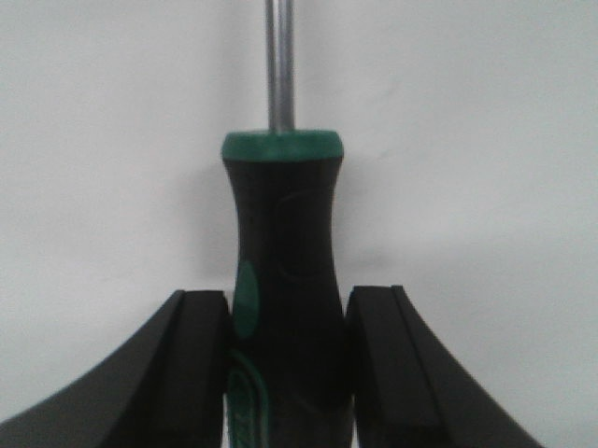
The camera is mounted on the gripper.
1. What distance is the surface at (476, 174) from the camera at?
144 millimeters
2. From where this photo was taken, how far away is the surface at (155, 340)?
85 millimeters
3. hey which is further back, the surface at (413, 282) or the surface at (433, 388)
the surface at (413, 282)
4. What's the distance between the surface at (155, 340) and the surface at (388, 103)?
90 millimeters
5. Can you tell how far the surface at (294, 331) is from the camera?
97 millimeters
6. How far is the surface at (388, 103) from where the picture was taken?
133 millimeters
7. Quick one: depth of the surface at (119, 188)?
143 millimeters
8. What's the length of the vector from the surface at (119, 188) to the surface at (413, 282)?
98 millimeters
